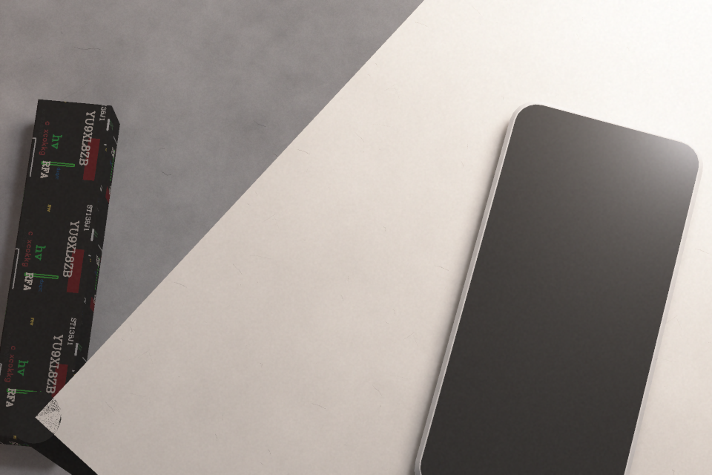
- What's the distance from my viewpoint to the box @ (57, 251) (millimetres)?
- 948 mm
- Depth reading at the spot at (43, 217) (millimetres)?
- 954 mm
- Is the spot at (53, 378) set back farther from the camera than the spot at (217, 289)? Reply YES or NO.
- YES
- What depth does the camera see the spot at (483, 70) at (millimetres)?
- 631 mm
